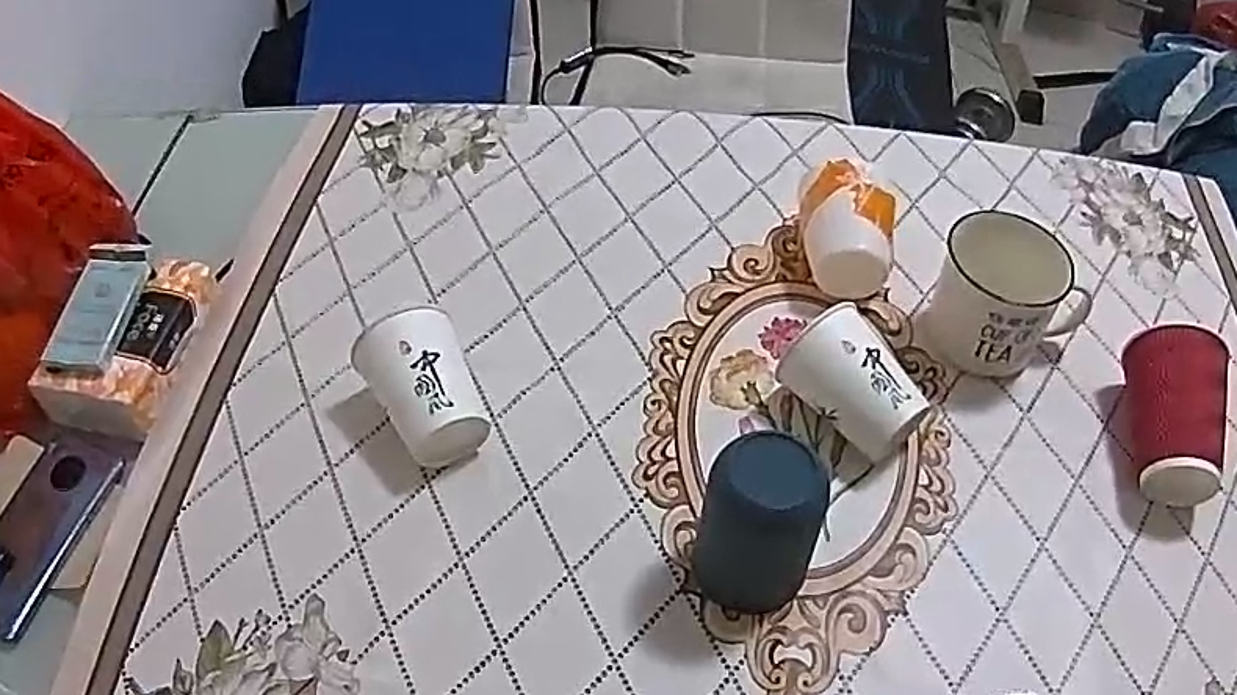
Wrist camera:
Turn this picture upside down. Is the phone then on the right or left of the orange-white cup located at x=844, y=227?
right
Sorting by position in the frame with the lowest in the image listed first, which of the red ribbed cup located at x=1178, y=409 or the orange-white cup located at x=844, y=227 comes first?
the red ribbed cup
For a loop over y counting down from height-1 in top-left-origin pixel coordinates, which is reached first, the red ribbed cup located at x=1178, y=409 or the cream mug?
the red ribbed cup
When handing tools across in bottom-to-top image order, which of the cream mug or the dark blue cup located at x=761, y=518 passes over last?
the cream mug
